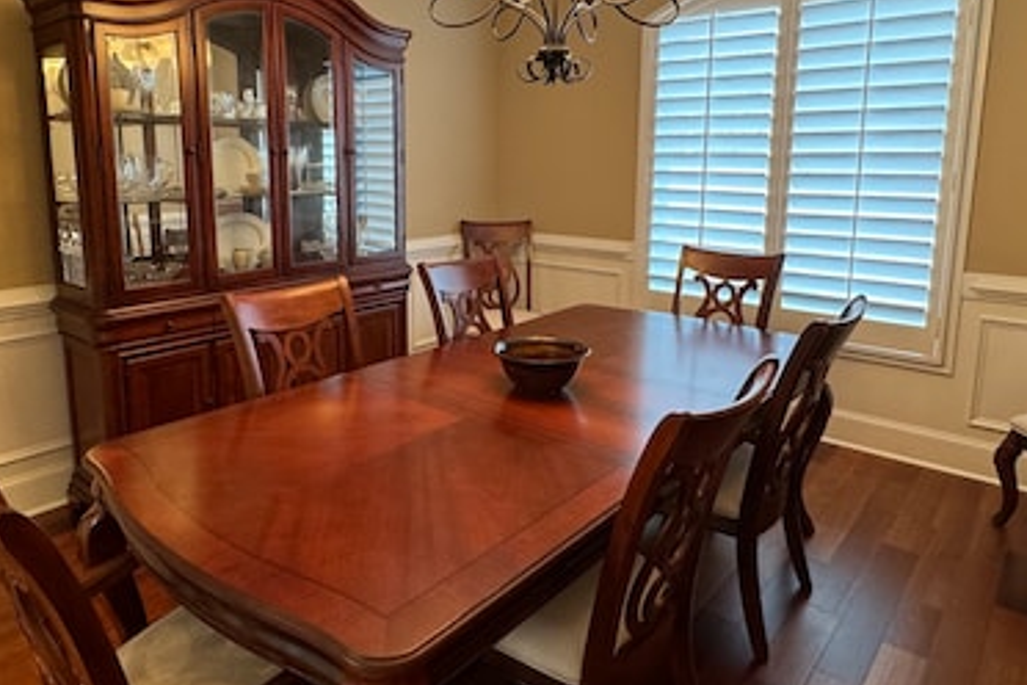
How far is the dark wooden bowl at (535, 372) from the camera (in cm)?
183.0
